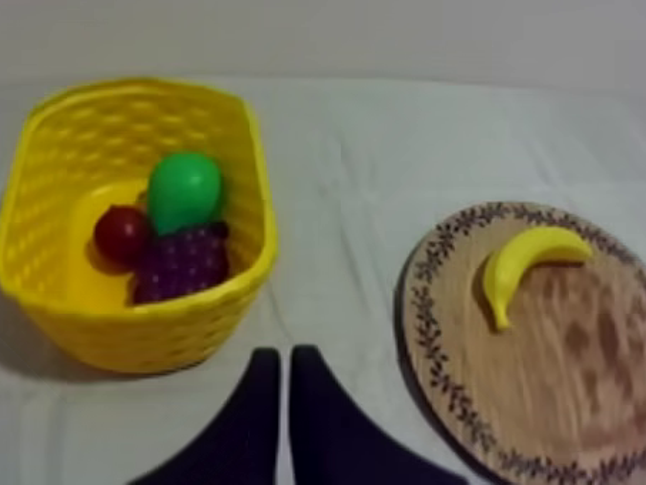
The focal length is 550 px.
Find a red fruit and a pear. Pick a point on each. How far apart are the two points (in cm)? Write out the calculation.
Red fruit: at (120, 231), depth: about 41.2 cm
Pear: at (184, 187), depth: about 42.4 cm
Offset across the image: about 5.9 cm
Depth offset = 42.4 - 41.2 = 1.2 cm
Straight-line distance = sqrt(offset across the image^2 + depth offset^2) = sqrt(5.9^2 + 1.2^2) = 6.0 cm
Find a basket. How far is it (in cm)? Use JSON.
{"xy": [136, 334], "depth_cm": 31.3}
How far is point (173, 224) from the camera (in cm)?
42.8
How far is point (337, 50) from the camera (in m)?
0.652
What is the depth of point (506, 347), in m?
0.415
